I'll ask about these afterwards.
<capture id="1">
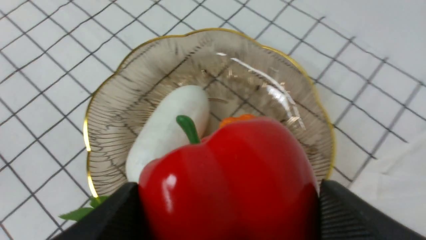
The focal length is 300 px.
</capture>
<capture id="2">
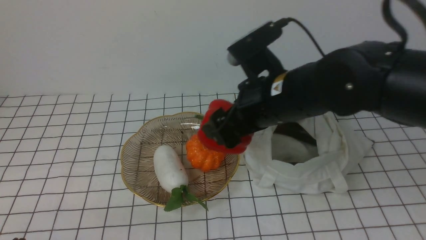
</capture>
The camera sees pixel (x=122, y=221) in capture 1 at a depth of 9.2 cm.
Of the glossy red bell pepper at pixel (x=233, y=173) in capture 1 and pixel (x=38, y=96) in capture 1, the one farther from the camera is pixel (x=38, y=96) in capture 1.
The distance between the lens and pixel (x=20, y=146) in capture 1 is 29.0 cm.
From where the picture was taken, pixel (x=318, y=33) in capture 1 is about 36.7 cm away.
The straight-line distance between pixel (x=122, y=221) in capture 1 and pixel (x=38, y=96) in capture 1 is 27.3 cm.
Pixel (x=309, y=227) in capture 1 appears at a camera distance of 10.6 cm.
